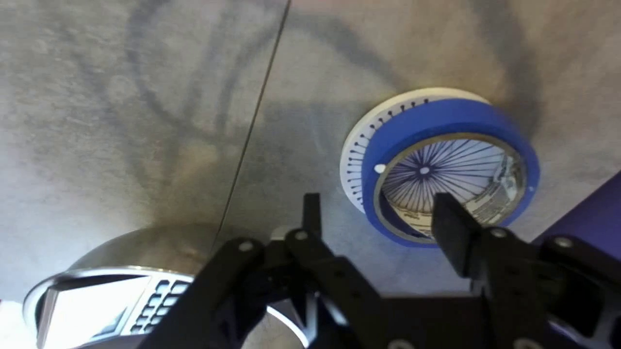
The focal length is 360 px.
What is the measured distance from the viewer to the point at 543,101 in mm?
195

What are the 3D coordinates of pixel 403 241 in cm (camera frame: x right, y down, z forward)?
(6.0, 4.3, 23.7)

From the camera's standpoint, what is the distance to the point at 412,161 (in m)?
0.218

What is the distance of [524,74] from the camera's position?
18.6 centimetres

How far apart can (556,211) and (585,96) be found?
9.1 centimetres

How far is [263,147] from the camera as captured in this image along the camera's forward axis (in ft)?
0.741

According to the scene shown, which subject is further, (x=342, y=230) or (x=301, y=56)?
(x=342, y=230)

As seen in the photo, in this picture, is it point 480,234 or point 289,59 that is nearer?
point 480,234

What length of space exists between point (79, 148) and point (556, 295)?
26.8 cm

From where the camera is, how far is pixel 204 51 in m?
0.186

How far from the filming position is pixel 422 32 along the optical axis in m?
0.174

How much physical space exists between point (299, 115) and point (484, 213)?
5.31 inches

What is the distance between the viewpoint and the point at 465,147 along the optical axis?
0.209 metres

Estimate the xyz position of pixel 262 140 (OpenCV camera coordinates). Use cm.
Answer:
(-3.1, -2.2, 22.3)

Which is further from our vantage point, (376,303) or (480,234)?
(480,234)

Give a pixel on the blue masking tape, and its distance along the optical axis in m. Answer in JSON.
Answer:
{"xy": [398, 131], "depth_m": 0.187}

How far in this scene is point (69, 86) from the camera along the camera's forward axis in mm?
204
